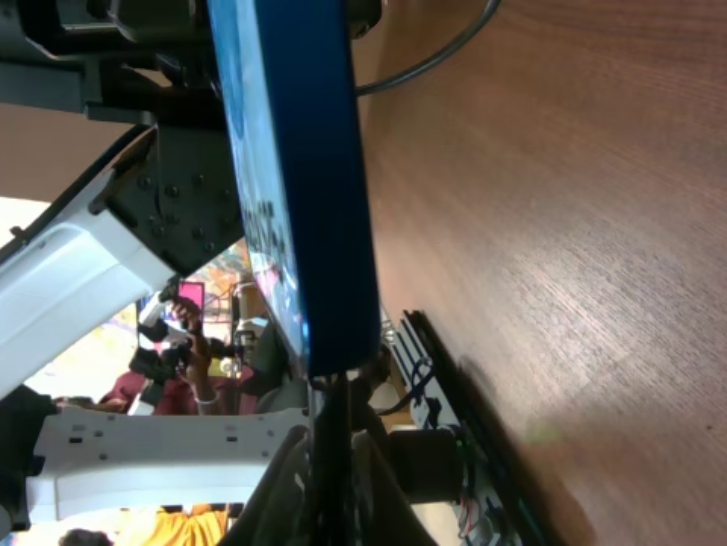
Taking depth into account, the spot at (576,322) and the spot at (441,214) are 24 centimeters apart.
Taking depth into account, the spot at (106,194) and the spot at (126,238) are 2 centimeters apart.
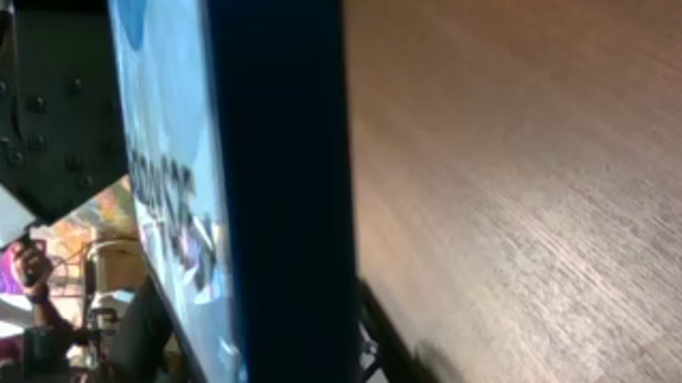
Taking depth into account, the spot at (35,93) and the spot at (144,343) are 158 centimeters apart.
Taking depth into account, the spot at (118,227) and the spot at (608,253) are 252 centimeters apart.
